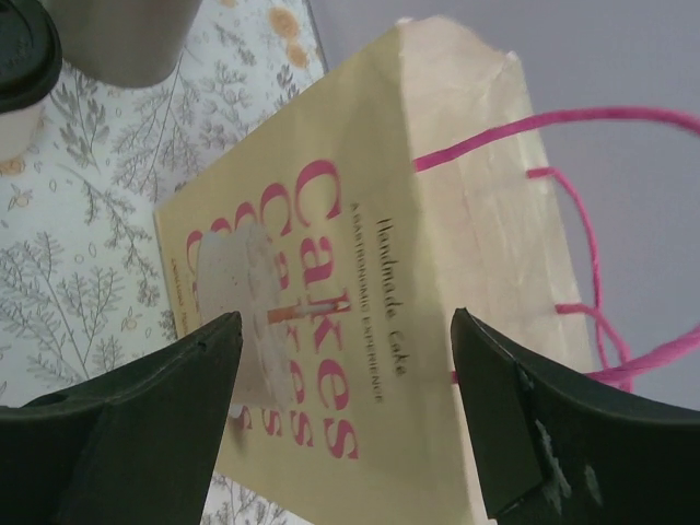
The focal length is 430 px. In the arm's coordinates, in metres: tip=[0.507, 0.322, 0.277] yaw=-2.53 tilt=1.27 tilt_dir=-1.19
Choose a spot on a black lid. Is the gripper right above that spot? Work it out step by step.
Black lid: pixel (30, 44)
Going straight down, the gripper lands at: (160, 371)
Offset right in the image ≈ -0.119 m
Offset up in the image ≈ 0.157 m
Image right, in the arm's axes = (cos(yaw), sin(yaw)) = (cos(-2.53), sin(-2.53)) = (-0.819, -0.574)
Image up, in the arm's axes = (-sin(yaw), cos(yaw)) = (0.574, -0.819)
Move = offset right * image right + offset up * image up = -0.119 * (-0.819, -0.574) + 0.157 * (0.574, -0.819) = (0.188, -0.060) m
Target = tip + move = (0.507, 0.322) + (0.188, -0.060) = (0.695, 0.262) m
Length of the move = sqrt(0.188^2 + (-0.060)^2) = 0.197 m
Lined up (within 0.02 m)? 0.197 >= 0.02, so no
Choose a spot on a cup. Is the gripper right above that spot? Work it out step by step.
Cup: pixel (125, 43)
Going straight down, the gripper lands at: (160, 371)
Offset right in the image ≈ -0.076 m
Offset up in the image ≈ 0.231 m
Image right, in the arm's axes = (cos(yaw), sin(yaw)) = (cos(-2.53), sin(-2.53)) = (-0.819, -0.574)
Image up, in the arm's axes = (-sin(yaw), cos(yaw)) = (0.574, -0.819)
Move = offset right * image right + offset up * image up = -0.076 * (-0.819, -0.574) + 0.231 * (0.574, -0.819) = (0.195, -0.146) m
Target = tip + move = (0.507, 0.322) + (0.195, -0.146) = (0.702, 0.176) m
Length of the move = sqrt(0.195^2 + (-0.146)^2) = 0.244 m
Lined up (within 0.02 m)? 0.244 >= 0.02, so no
